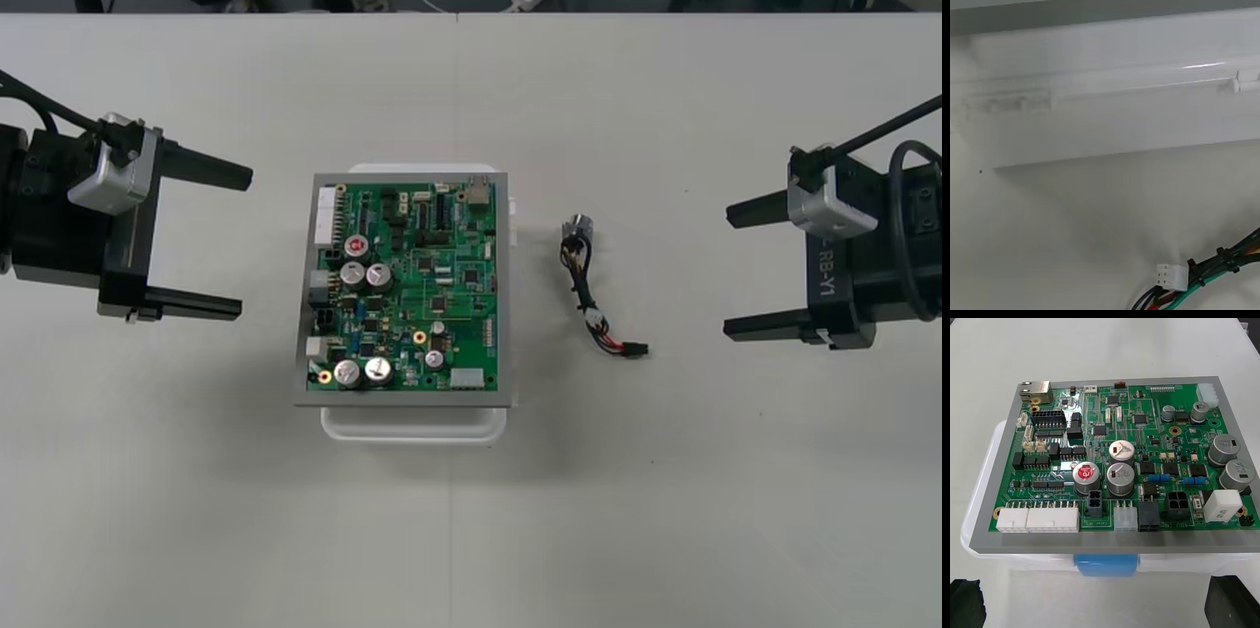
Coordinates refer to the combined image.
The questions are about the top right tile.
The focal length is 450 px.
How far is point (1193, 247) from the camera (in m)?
0.307
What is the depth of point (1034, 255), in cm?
30.2
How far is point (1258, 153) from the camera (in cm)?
34.1
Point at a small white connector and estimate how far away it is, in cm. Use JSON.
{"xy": [1174, 276], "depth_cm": 26.6}
